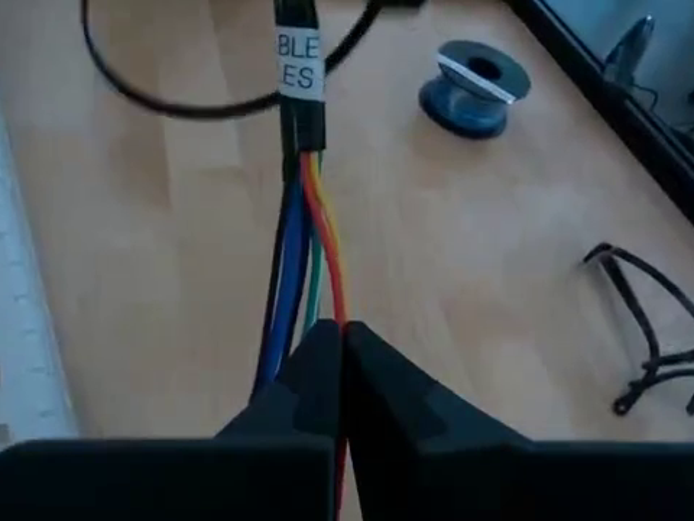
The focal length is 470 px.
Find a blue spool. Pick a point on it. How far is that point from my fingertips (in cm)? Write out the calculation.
Where the fingertips would meet: at (342, 342), depth ≈ 10.9 cm
Blue spool: at (476, 87), depth ≈ 30.7 cm
Forward = object depth - fingertip depth = 30.7 - 10.9 = 19.8 cm
Right of the fingertips ≈ 10.8 cm
Down from the fingertips ≈ -13.3 cm
Straight-line distance = sqrt(forward^2 + right^2 + down^2) = sqrt(19.8^2 + 10.8^2 + (-13.3)^2) = 26.2 cm
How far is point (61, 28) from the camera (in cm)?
31.9
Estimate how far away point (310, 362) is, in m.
0.082
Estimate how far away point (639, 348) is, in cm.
26.4
